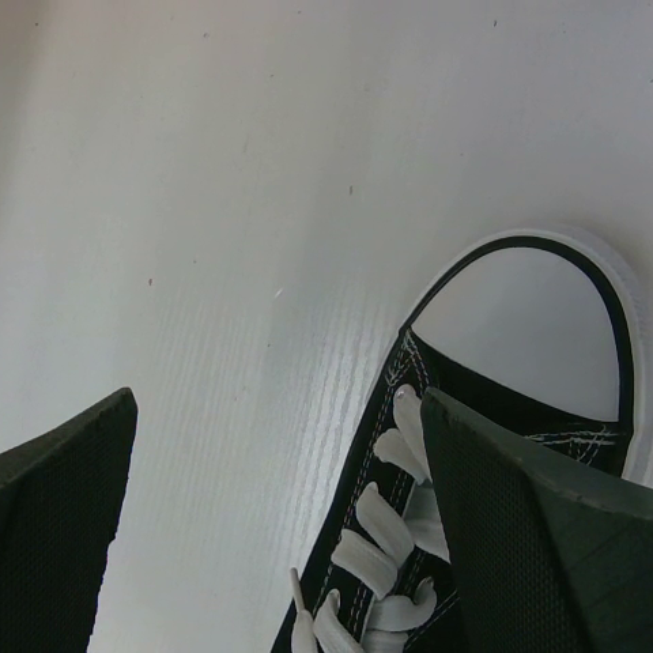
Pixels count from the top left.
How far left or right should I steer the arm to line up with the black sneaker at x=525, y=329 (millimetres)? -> Close to 77 mm to the right.
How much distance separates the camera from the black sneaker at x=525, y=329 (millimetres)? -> Close to 163 mm.
